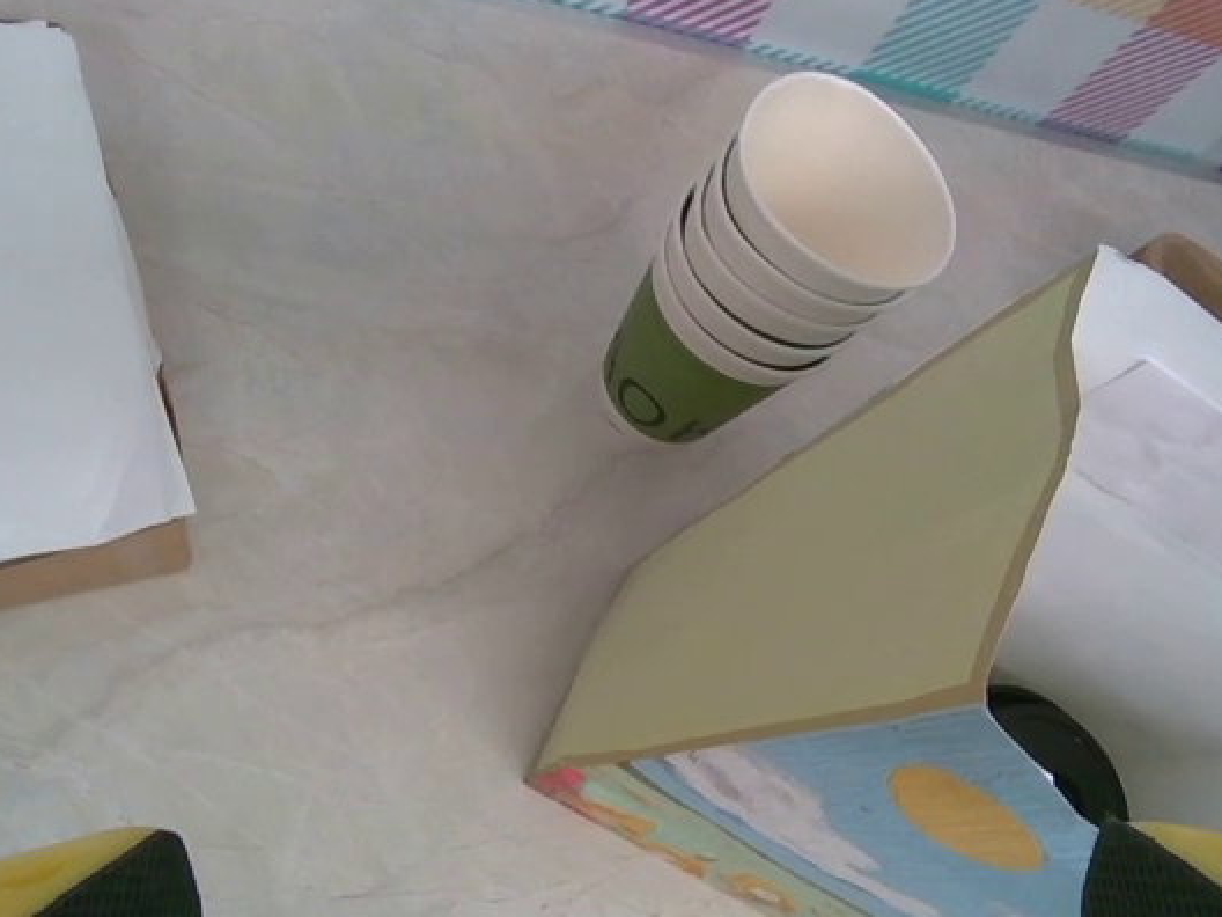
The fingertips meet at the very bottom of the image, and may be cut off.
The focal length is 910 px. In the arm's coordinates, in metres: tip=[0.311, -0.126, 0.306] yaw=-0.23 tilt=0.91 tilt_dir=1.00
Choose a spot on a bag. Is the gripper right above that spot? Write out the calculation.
Bag: pixel (832, 575)
Where the gripper would land: (332, 893)
Offset right in the image ≈ 0.084 m
Offset up in the image ≈ 0.069 m
Image right, in the arm's axes = (cos(yaw), sin(yaw)) = (cos(-0.23), sin(-0.23)) = (0.974, -0.228)
Image up, in the arm's axes = (-sin(yaw), cos(yaw)) = (0.228, 0.974)
Move = offset right · image right + offset up · image up = 0.084 · (0.974, -0.228) + 0.069 · (0.228, 0.974) = (0.098, 0.048) m
Target = tip + move = (0.311, -0.126) + (0.098, 0.048) = (0.409, -0.078) m
Distance to move = √(0.098² + 0.048²) = 0.109 m
Lined up (within 0.02 m)? 0.109 ≥ 0.02, so no
